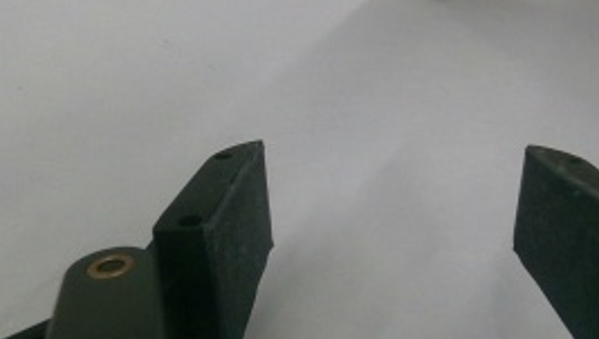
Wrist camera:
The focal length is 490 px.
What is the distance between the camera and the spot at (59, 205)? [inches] 5.2 inches.
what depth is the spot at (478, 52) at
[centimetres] 17.2 centimetres.
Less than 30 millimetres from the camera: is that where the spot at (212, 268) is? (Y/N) N.
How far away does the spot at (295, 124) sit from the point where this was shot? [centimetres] 15.0 centimetres.
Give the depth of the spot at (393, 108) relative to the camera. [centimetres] 15.6 centimetres.
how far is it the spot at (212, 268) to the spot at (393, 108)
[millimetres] 99 millimetres.
